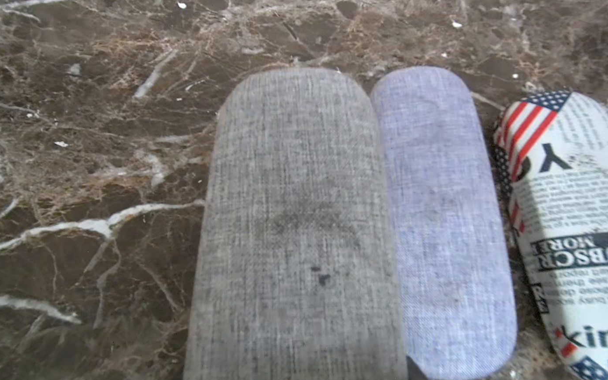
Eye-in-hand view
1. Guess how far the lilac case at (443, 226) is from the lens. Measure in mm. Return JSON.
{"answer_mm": 144}
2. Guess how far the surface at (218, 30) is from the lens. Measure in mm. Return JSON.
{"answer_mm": 213}
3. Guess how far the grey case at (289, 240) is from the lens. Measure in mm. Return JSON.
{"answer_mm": 81}
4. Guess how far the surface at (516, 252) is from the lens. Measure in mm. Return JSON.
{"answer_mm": 181}
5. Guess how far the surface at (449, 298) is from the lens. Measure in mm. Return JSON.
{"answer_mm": 135}
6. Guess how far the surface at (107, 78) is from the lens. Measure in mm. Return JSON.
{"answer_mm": 192}
